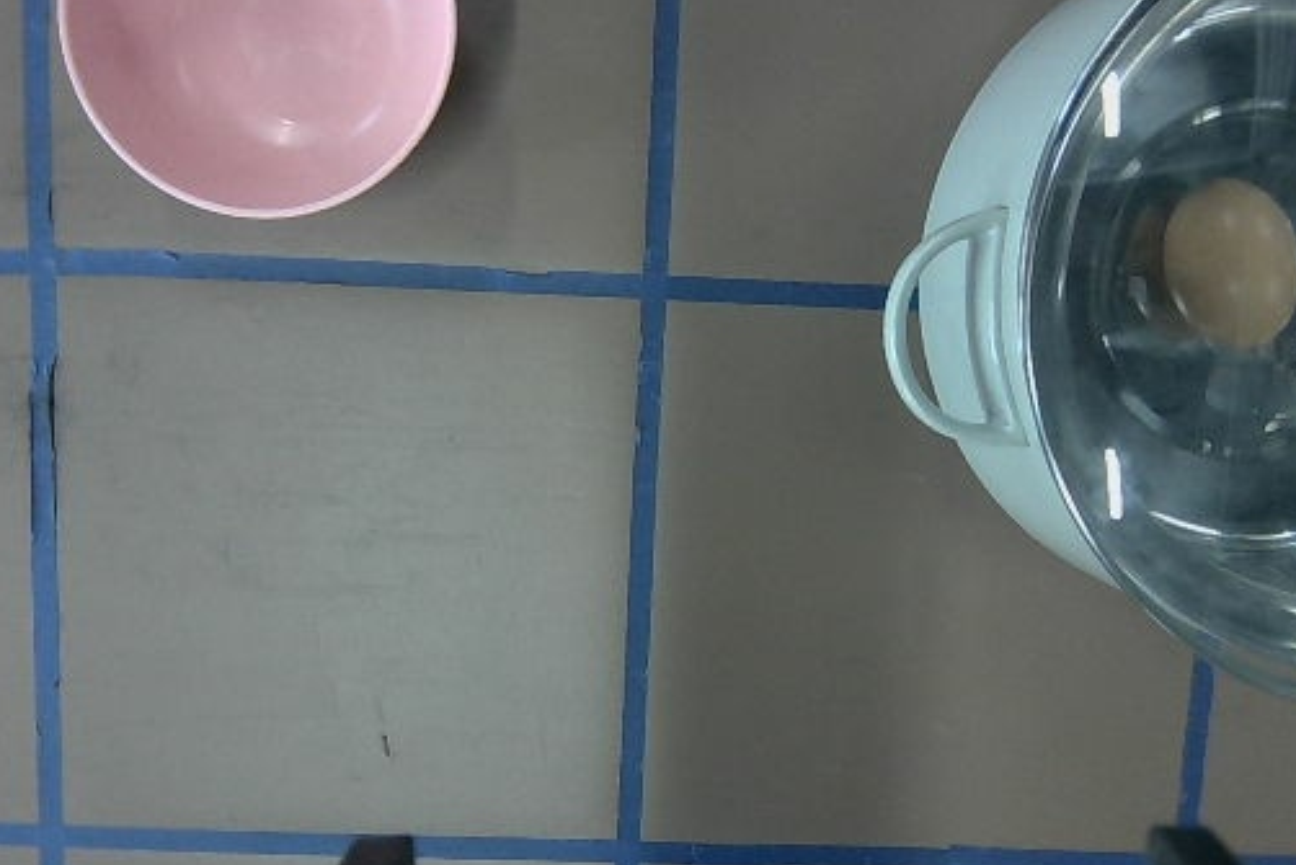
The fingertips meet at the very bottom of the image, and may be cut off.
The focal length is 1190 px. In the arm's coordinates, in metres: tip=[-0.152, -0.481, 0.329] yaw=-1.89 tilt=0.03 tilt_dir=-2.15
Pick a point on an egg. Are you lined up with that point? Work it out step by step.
Egg: at (1230, 238)
Where the gripper would land: (686, 480)
Gap right in the picture ≈ 0.184 m
Gap up in the picture ≈ 0.093 m
Picture right, in the arm's axes = (cos(yaw), sin(yaw)) = (cos(-1.89), sin(-1.89)) = (-0.314, -0.949)
Picture up, in the arm's axes = (-sin(yaw), cos(yaw)) = (0.949, -0.314)
Move = gap right · picture right + gap up · picture up = 0.184 · (-0.314, -0.949) + 0.093 · (0.949, -0.314) = (0.030, -0.204) m
New position = tip + move = (-0.152, -0.481) + (0.030, -0.204) = (-0.122, -0.685) m
Distance to move = √(0.030² + (-0.204)²) = 0.206 m
Lined up (within 0.02 m)? 0.206 ≥ 0.02, so no
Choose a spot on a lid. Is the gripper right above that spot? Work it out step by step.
Lid: at (1276, 476)
Where the gripper would land: (686, 480)
Gap right in the picture ≈ 0.214 m
Gap up in the picture ≈ 0.008 m
Picture right, in the arm's axes = (cos(yaw), sin(yaw)) = (cos(-1.89), sin(-1.89)) = (-0.314, -0.949)
Picture up, in the arm's axes = (-sin(yaw), cos(yaw)) = (0.949, -0.314)
Move = gap right · picture right + gap up · picture up = 0.214 · (-0.314, -0.949) + 0.008 · (0.949, -0.314) = (-0.060, -0.206) m
New position = tip + move = (-0.152, -0.481) + (-0.060, -0.206) = (-0.212, -0.687) m
Distance to move = √((-0.060)² + (-0.206)²) = 0.215 m
Lined up (within 0.02 m)? 0.215 ≥ 0.02, so no
